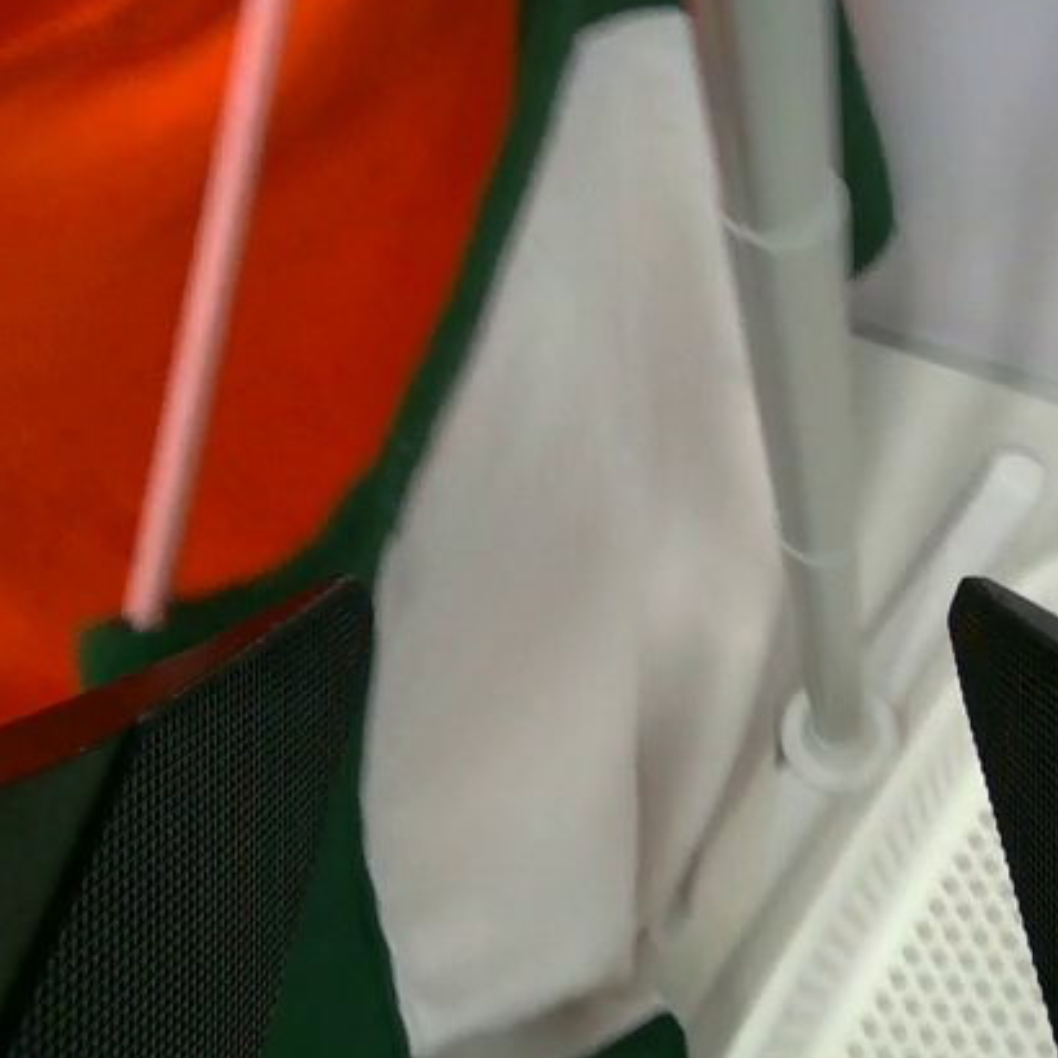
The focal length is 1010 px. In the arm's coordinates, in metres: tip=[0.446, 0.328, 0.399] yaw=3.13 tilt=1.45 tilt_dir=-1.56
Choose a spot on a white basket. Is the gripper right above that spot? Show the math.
White basket: pixel (901, 984)
Where the gripper would land: (797, 930)
Offset right in the image ≈ 0.044 m
Offset up in the image ≈ -0.021 m
Image right, in the arm's axes = (cos(yaw), sin(yaw)) = (cos(3.13), sin(3.13)) = (-1.000, 0.012)
Image up, in the arm's axes = (-sin(yaw), cos(yaw)) = (-0.012, -1.000)
Move = offset right * image right + offset up * image up = 0.044 * (-1.000, 0.012) + (-0.021) * (-0.012, -1.000) = (-0.044, 0.022) m
New position = tip + move = (0.446, 0.328) + (-0.044, 0.022) = (0.402, 0.350) m
Length of the move = sqrt((-0.044)^2 + 0.022^2) = 0.049 m
Lined up (within 0.02 m)? 0.049 >= 0.02, so no
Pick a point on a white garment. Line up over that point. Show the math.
White garment: pixel (581, 584)
Where the gripper would land: (797, 930)
Offset right in the image ≈ -0.046 m
Offset up in the image ≈ 0.065 m
Image right, in the arm's axes = (cos(yaw), sin(yaw)) = (cos(3.13), sin(3.13)) = (-1.000, 0.012)
Image up, in the arm's axes = (-sin(yaw), cos(yaw)) = (-0.012, -1.000)
Move = offset right * image right + offset up * image up = -0.046 * (-1.000, 0.012) + 0.065 * (-0.012, -1.000) = (0.045, -0.066) m
New position = tip + move = (0.446, 0.328) + (0.045, -0.066) = (0.491, 0.262) m
Length of the move = sqrt(0.045^2 + (-0.066)^2) = 0.080 m
Lined up already (within 0.02 m)? 0.080 >= 0.02, so no
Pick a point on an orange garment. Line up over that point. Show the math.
Orange garment: pixel (24, 99)
Where the gripper would land: (797, 930)
Offset right in the image ≈ -0.141 m
Offset up in the image ≈ 0.123 m
Image right, in the arm's axes = (cos(yaw), sin(yaw)) = (cos(3.13), sin(3.13)) = (-1.000, 0.012)
Image up, in the arm's axes = (-sin(yaw), cos(yaw)) = (-0.012, -1.000)
Move = offset right * image right + offset up * image up = -0.141 * (-1.000, 0.012) + 0.123 * (-0.012, -1.000) = (0.140, -0.125) m
New position = tip + move = (0.446, 0.328) + (0.140, -0.125) = (0.586, 0.203) m
Length of the move = sqrt(0.140^2 + (-0.125)^2) = 0.188 m
Lined up already (within 0.02 m)? 0.188 >= 0.02, so no
